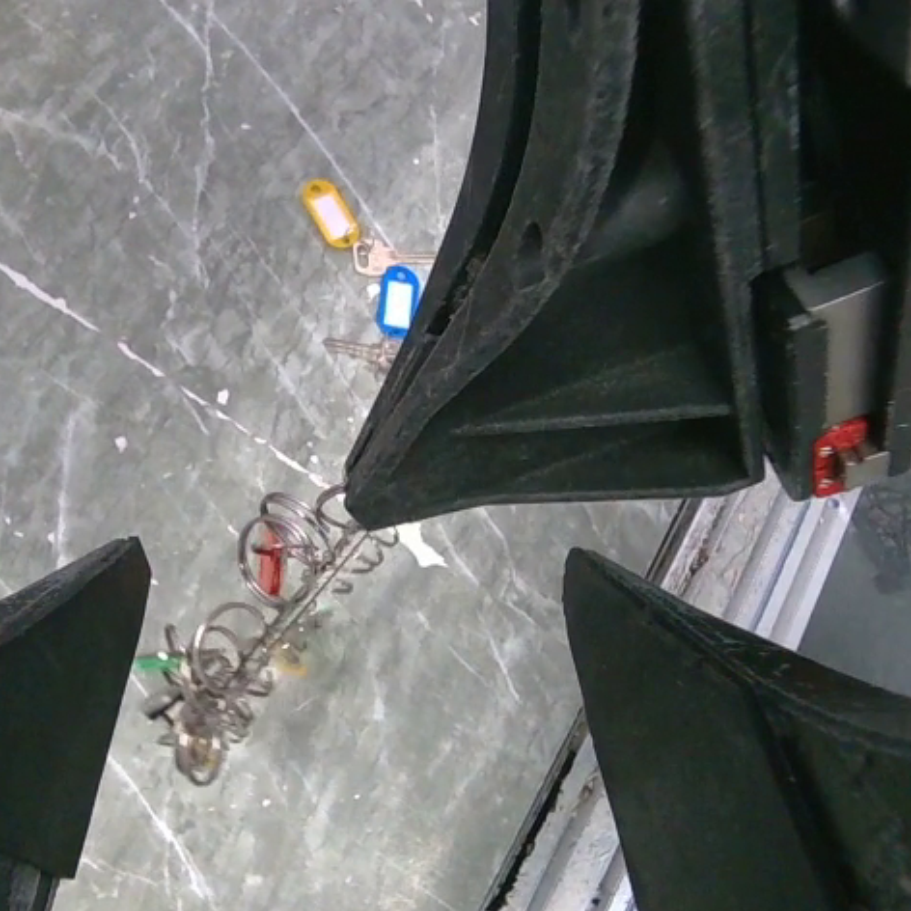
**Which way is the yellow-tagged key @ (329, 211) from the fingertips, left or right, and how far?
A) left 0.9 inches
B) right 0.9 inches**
A)

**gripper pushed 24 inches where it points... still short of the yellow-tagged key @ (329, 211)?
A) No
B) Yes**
A)

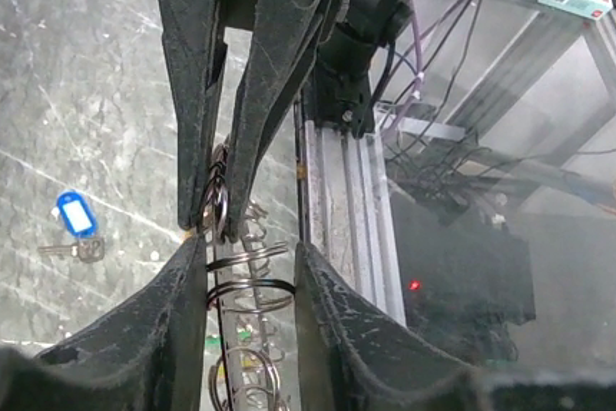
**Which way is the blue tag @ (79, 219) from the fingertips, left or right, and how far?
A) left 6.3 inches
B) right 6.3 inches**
A)

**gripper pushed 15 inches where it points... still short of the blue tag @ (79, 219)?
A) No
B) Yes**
A)

